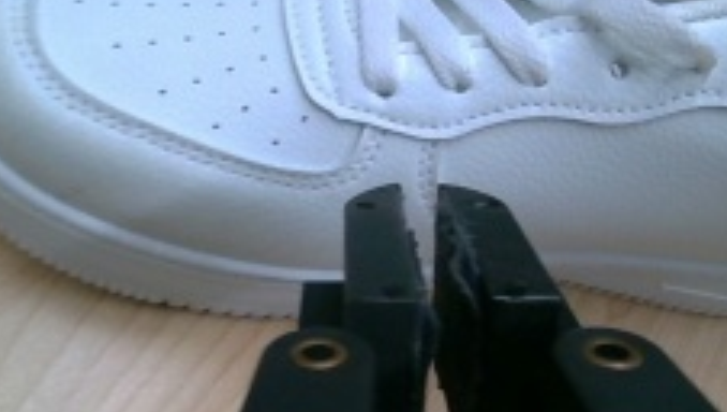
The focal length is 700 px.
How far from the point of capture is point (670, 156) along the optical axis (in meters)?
0.153

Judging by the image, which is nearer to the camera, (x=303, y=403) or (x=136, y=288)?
(x=303, y=403)

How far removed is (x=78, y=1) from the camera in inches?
5.86

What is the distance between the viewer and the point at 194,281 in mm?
163

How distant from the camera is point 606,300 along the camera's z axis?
22.5cm

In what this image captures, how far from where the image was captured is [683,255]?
17.6 centimetres

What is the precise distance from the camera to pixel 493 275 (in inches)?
3.22

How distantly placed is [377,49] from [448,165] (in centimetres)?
2.8

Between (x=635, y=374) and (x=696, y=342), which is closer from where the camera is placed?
(x=635, y=374)

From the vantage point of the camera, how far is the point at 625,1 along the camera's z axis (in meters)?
0.143

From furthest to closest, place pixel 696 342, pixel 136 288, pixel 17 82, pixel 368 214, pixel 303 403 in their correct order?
1. pixel 696 342
2. pixel 136 288
3. pixel 17 82
4. pixel 368 214
5. pixel 303 403

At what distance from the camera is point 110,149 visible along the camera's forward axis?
14.1 cm

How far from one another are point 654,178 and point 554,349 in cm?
9.6

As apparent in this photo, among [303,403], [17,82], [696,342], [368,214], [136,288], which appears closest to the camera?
[303,403]

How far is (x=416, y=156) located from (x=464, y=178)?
11 mm

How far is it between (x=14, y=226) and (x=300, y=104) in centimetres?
7.2

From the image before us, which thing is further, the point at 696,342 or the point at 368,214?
the point at 696,342

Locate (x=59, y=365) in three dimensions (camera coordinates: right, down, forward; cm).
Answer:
(-7.3, 3.8, 16.4)

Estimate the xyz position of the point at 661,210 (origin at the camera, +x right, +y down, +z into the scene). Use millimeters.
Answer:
(68, 1, 162)

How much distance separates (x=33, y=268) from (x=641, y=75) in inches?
5.87

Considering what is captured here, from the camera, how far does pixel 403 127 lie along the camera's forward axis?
0.146m

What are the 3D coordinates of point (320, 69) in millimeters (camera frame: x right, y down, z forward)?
(-9, -28, 146)
